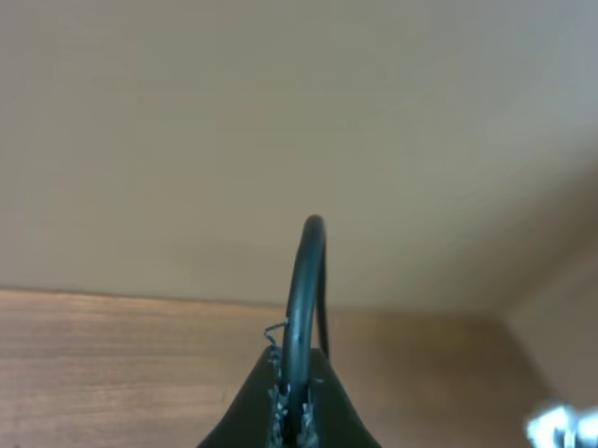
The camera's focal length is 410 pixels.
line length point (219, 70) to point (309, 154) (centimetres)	15.1
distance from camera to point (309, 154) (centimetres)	50.0
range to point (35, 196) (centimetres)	44.0
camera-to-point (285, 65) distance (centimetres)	41.4
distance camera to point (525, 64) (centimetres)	49.3
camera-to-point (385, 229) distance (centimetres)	63.8
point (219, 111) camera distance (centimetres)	43.1
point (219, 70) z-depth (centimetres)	40.1
